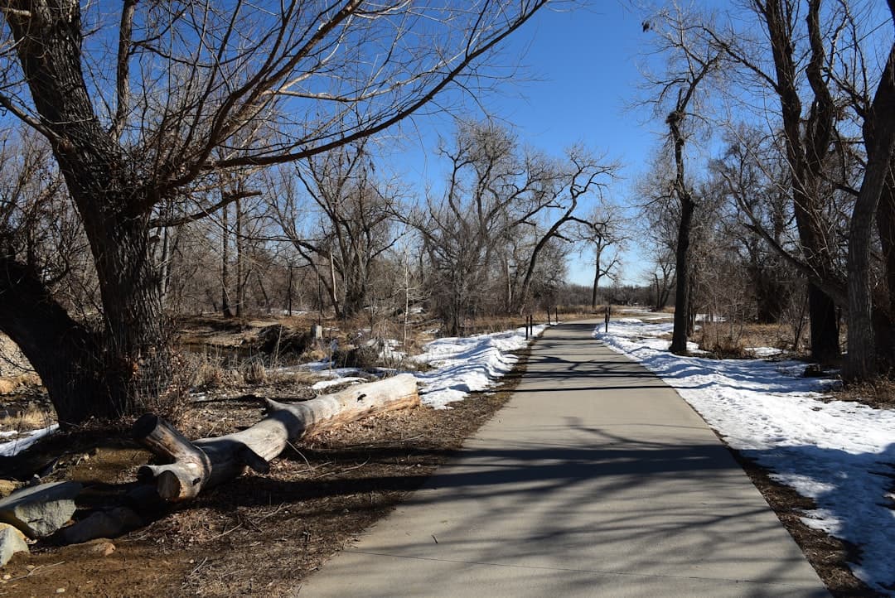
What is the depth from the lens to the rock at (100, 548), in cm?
383.4
